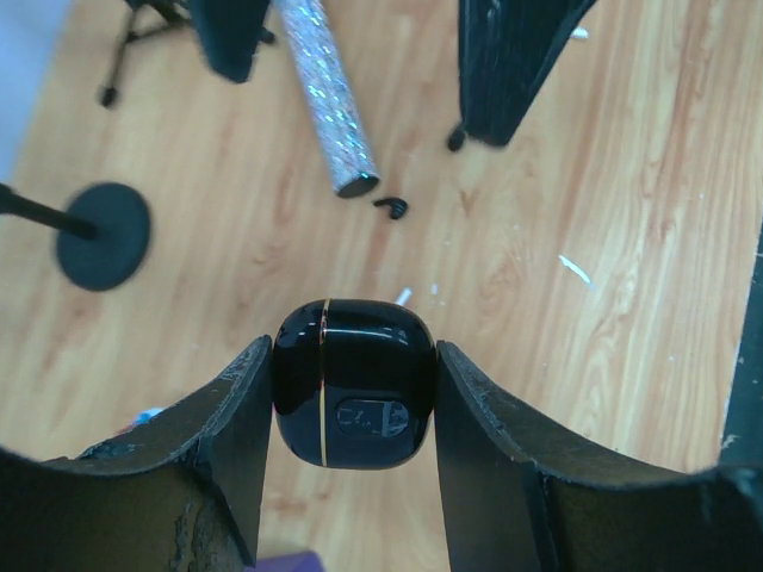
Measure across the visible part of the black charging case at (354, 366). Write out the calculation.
Actual span: about 4.8 cm
Edge pixels: (354, 300), (354, 467)
Span in pixels = 467 - 300 = 167 px
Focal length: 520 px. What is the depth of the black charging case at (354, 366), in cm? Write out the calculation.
Depth = focal length * actual span / span in pixels = 520 * 4.8 / 167 = 14.9 cm
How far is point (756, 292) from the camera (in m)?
0.356
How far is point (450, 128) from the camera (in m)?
0.430
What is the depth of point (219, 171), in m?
0.488
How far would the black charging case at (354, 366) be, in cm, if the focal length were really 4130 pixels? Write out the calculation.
Depth = focal length * actual span / span in pixels = 4130 * 4.8 / 167 = 118.7 cm
